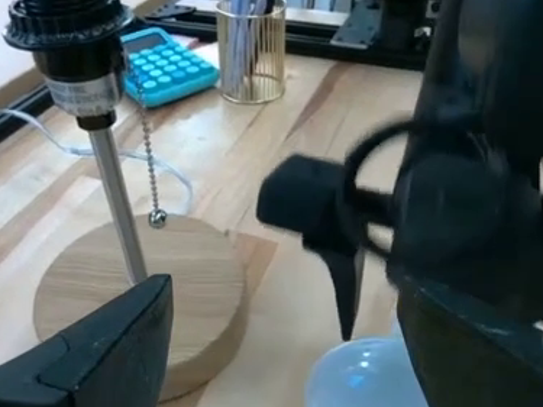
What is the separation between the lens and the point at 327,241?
24.6 centimetres

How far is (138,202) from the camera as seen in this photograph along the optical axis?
16.58 inches

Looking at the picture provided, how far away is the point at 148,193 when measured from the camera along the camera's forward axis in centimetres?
43.0

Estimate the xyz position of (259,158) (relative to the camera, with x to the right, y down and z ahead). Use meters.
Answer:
(-0.012, -0.045, 0.473)

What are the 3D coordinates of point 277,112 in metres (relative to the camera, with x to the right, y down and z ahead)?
(0.006, -0.104, 0.541)

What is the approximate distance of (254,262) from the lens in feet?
1.20

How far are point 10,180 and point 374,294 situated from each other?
0.36 m

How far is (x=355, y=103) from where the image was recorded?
1.818 feet

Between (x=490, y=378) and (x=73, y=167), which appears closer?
(x=490, y=378)

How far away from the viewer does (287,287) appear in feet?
1.14

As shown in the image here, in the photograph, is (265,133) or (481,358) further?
(265,133)

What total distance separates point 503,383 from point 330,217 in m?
0.17

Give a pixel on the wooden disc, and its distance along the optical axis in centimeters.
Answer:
(206, 293), 30.0 centimeters

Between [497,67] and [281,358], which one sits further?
[281,358]

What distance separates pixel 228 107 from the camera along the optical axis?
55.0cm

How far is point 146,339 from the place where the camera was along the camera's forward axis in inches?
3.34

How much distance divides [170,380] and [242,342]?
0.203ft

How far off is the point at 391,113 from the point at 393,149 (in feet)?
0.23
